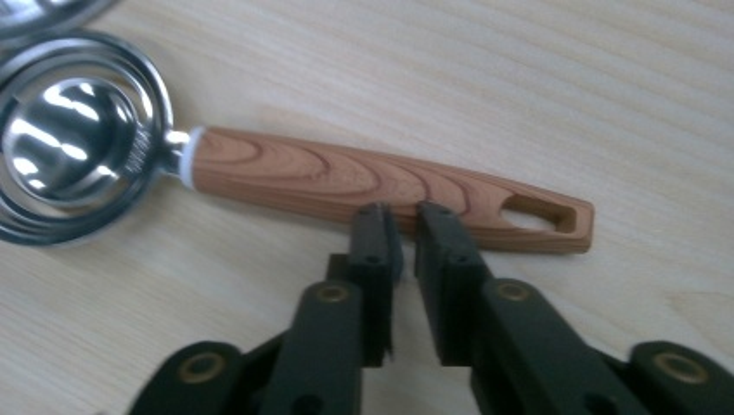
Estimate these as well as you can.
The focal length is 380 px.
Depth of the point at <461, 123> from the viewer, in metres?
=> approx. 0.129 metres
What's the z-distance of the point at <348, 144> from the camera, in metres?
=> approx. 0.133 metres
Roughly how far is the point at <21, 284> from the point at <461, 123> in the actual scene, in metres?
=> approx. 0.176 metres
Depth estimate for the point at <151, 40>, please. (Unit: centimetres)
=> approx. 14.3 centimetres
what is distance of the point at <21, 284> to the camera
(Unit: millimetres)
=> approx. 143 millimetres
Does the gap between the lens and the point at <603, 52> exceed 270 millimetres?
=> no
